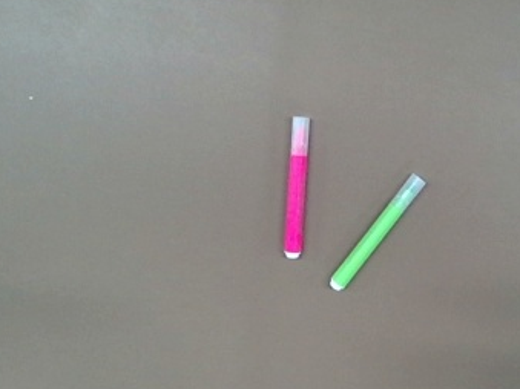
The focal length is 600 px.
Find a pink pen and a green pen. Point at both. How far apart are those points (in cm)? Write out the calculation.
Pink pen: pixel (299, 123), depth ≈ 54.8 cm
Green pen: pixel (405, 195), depth ≈ 55.3 cm
Difference across the image ≈ 11.8 cm
Depth difference = 55.3 - 54.8 = 0.5 cm
Distance = sqrt(difference across the image^2 + depth difference^2) = sqrt(11.8^2 + 0.5^2) = 11.8 cm
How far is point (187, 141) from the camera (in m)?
0.558
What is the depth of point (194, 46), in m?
0.544
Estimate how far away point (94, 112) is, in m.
0.554
